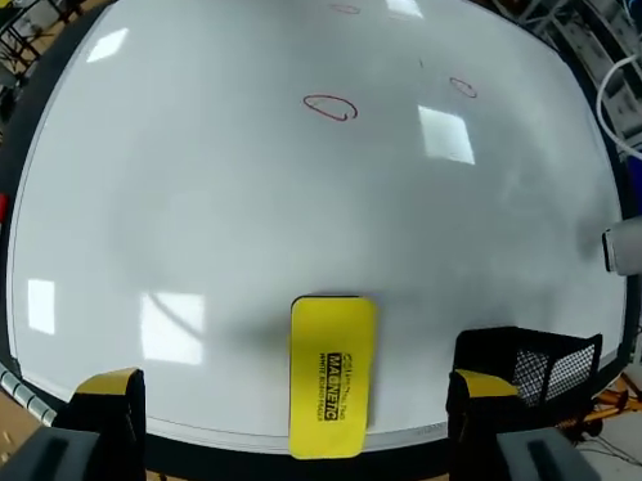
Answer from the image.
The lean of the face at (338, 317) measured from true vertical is 88°.
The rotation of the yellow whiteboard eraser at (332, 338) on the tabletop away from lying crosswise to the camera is 89°.
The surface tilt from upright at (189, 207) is 90°.
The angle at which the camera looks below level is 79°.
